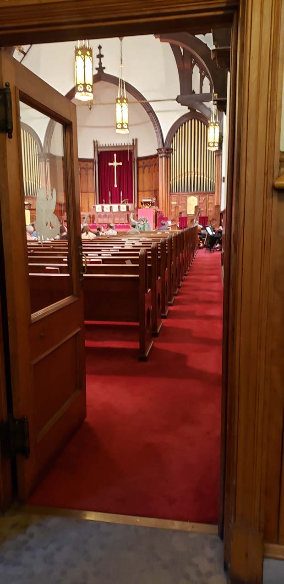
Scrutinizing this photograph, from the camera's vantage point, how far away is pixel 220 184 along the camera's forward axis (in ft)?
47.0

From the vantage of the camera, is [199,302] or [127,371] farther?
[199,302]

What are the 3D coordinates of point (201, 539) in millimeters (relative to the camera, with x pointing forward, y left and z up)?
(1455, -209, -864)

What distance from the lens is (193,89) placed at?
1339cm

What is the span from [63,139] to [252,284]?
133 cm

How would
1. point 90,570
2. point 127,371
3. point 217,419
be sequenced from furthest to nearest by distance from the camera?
1. point 127,371
2. point 217,419
3. point 90,570

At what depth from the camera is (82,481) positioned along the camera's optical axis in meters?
1.79

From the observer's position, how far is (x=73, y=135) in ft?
6.73

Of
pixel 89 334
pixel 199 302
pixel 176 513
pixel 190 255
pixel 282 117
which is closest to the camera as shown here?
pixel 282 117

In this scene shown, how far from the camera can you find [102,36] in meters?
1.38

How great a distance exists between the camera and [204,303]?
5.25 meters

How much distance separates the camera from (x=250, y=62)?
1084 millimetres

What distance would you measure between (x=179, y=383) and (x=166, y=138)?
44.3ft

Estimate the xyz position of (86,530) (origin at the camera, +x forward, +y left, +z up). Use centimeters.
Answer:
(150, 20, -86)

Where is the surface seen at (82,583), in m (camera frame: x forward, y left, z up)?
(1.27, 0.18, -0.89)

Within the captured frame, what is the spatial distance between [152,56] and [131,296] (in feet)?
42.5

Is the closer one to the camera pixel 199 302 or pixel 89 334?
pixel 89 334

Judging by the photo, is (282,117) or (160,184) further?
(160,184)

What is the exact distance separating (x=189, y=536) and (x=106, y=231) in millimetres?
9105

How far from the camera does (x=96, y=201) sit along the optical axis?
16938mm

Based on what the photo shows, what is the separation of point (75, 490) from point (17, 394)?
493 mm

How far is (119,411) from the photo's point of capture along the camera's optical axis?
2.44 metres

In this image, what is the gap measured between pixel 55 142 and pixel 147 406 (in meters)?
1.56
